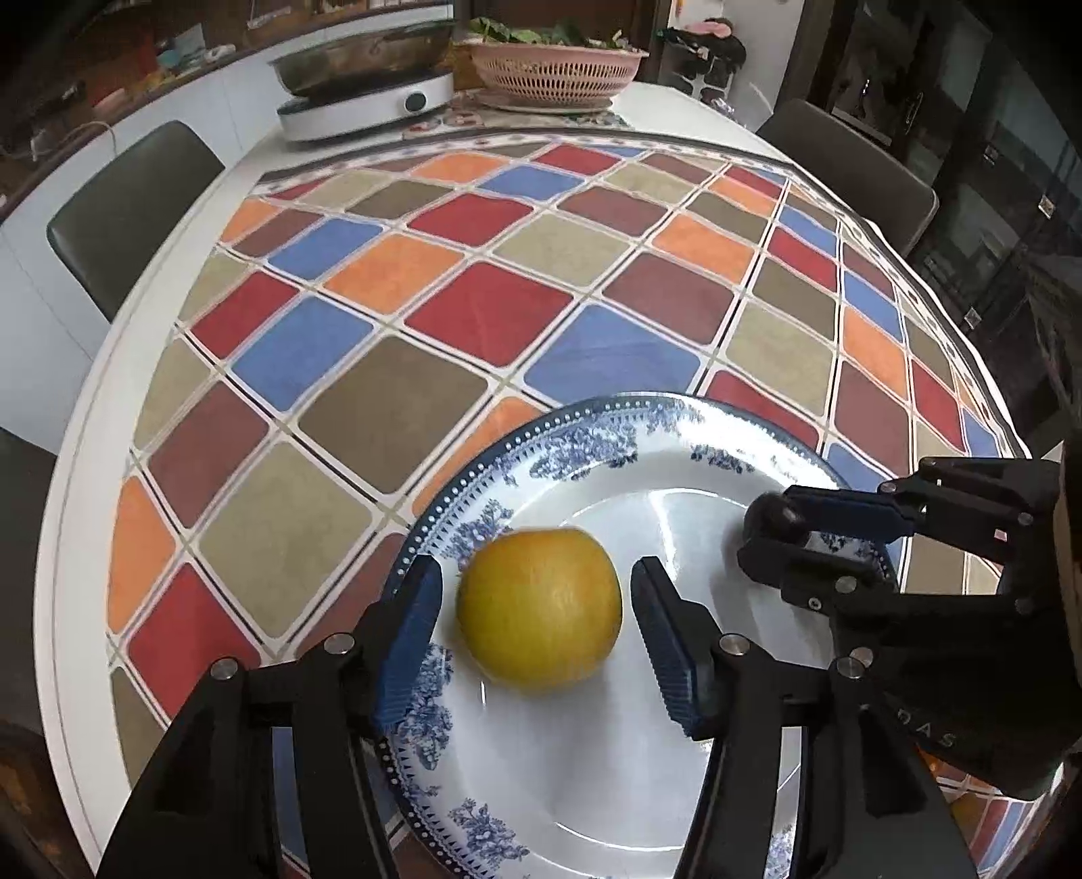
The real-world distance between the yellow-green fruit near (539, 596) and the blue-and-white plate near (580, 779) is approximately 3 inches.
